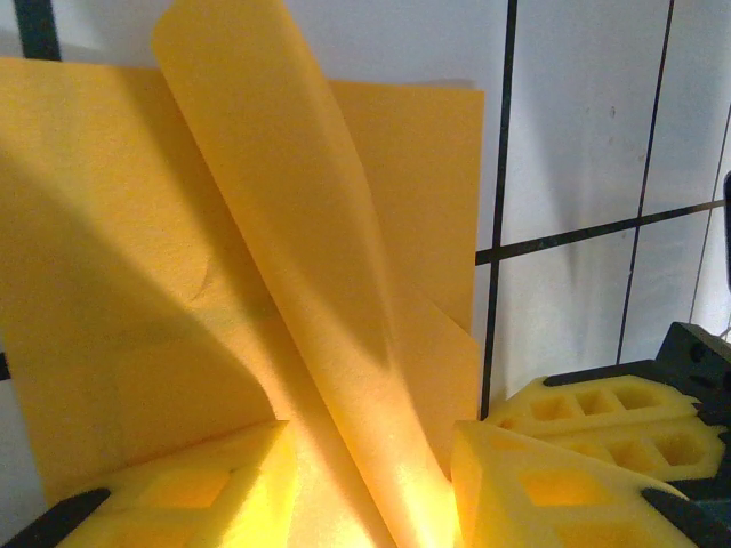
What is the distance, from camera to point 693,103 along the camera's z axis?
0.201 m

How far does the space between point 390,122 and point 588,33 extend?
0.086 m

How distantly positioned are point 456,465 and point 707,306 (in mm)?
281

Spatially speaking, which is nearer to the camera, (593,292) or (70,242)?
(70,242)

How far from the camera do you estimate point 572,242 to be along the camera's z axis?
155 mm

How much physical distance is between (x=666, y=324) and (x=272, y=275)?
240 mm

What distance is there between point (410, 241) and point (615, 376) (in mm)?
84

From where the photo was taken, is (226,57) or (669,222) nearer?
(226,57)

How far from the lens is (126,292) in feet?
0.225

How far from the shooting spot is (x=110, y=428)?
0.233 feet

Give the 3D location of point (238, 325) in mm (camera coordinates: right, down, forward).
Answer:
(-23, 9, 82)

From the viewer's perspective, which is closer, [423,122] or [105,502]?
[105,502]

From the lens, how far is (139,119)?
0.065 metres

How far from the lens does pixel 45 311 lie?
0.205 ft

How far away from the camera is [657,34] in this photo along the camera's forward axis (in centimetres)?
16.5

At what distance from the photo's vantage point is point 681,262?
234 mm

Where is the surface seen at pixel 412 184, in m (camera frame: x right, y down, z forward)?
(0.011, -0.021, 0.101)

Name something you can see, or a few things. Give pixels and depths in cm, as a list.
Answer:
- sheet (137, 230): 6.8 cm
